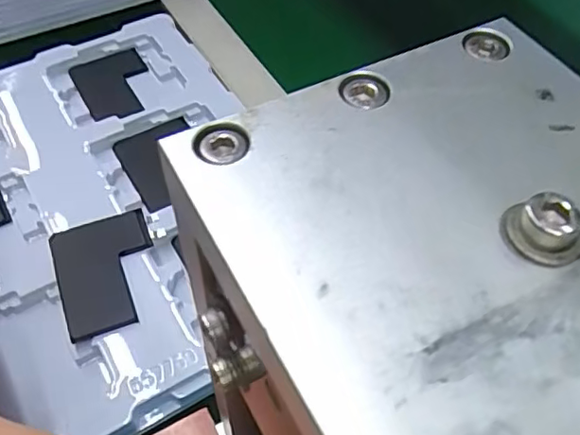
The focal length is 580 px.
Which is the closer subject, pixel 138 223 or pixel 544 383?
pixel 544 383

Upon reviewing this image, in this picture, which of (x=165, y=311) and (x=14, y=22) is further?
(x=14, y=22)

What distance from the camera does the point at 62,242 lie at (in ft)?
1.18

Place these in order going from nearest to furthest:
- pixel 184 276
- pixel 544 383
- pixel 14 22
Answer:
pixel 544 383, pixel 184 276, pixel 14 22

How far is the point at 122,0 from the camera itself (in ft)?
1.80

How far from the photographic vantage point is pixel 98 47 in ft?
1.59

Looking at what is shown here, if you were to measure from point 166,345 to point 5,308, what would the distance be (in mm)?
103

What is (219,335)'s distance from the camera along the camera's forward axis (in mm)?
118

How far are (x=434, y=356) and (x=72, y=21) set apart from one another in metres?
0.55

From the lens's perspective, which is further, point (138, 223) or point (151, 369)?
point (138, 223)

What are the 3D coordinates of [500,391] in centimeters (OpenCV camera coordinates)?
(2.7, 2.2, 7.5)

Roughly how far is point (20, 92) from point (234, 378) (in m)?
0.39

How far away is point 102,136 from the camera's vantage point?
0.42 metres

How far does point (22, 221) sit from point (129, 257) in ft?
0.30

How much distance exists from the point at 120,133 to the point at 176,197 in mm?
347

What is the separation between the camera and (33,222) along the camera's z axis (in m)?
0.38

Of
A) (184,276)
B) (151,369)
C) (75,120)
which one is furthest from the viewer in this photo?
(75,120)

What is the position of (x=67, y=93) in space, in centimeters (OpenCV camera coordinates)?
(-17.5, -9.8, 45.6)

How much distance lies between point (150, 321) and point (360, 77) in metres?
0.25

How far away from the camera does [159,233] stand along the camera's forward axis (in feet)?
1.20

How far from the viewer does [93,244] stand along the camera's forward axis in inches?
14.12

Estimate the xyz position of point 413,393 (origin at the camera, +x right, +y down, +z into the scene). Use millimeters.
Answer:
(16, 23, 74)

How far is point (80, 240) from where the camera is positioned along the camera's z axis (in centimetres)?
36.1
